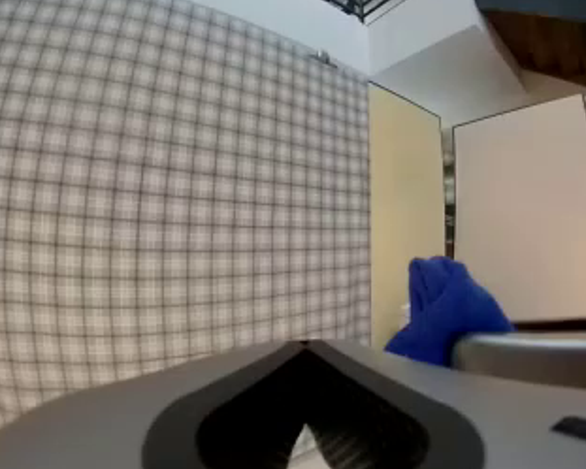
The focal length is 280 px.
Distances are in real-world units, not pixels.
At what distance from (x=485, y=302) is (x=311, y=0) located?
254.8 cm

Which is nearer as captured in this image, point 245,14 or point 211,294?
point 211,294

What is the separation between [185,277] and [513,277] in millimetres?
1575

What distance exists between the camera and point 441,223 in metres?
1.57

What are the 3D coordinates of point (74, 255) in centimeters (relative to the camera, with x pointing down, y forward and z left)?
(6.5, 64.6, 57.6)

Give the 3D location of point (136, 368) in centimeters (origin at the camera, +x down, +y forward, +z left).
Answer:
(39.1, 72.8, 44.5)

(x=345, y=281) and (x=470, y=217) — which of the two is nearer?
(x=345, y=281)

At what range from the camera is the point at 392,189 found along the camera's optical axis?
1.33 m

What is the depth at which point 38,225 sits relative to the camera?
59.6cm

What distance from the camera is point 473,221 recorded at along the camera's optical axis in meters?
1.53

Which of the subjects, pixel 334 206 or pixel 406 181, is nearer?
pixel 334 206

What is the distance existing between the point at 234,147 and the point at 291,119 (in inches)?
10.57

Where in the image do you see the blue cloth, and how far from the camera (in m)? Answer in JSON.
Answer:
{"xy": [441, 304], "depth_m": 0.120}

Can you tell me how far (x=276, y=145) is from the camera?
3.218 feet

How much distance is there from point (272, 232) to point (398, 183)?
0.75 meters

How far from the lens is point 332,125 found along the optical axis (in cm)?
113.0

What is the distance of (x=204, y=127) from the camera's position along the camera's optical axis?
836mm

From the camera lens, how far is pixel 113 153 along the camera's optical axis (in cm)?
69.5
